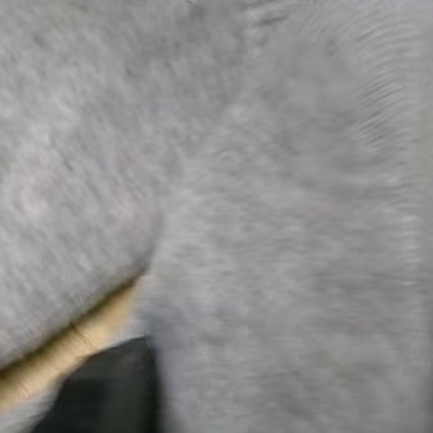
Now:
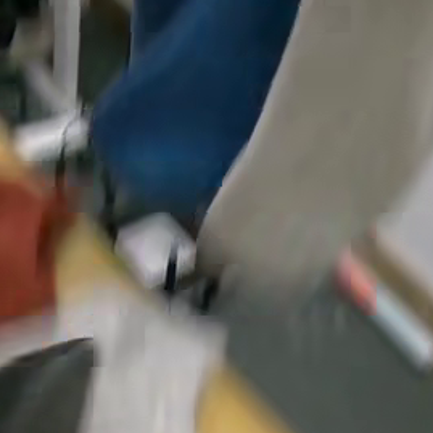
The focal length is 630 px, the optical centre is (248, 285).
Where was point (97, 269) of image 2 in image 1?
out of view
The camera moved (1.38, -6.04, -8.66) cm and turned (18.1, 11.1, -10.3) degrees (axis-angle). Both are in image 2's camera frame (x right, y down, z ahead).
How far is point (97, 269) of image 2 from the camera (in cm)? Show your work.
In image 1: out of view, so can't triangulate
Depth: about 26.6 cm
